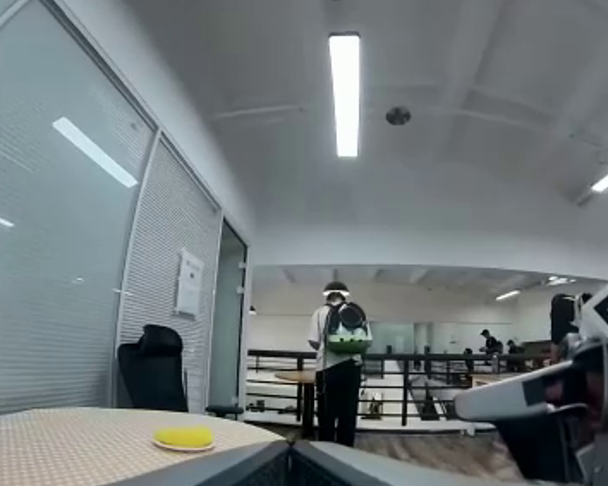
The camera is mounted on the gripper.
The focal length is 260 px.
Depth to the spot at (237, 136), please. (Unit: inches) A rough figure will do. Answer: The range from the camera to the spot at (237, 136) is 119 inches.
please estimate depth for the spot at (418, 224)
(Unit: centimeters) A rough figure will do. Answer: From the viewpoint of this photo, the spot at (418, 224) is 333 centimeters away.
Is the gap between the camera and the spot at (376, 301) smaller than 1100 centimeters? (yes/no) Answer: Yes.
